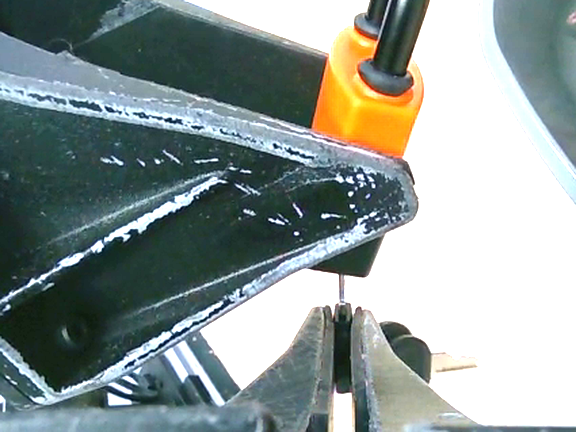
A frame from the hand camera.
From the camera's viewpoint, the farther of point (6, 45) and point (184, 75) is point (184, 75).
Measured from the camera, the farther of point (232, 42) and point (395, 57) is point (232, 42).
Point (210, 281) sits 10.9 centimetres from the camera.
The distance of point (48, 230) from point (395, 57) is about 7.0 centimetres.
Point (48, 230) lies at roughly 10.4 centimetres from the camera.
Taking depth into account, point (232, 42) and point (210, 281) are 6.2 centimetres apart.
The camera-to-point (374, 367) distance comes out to 9.5 centimetres.
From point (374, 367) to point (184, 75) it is 8.9 centimetres.
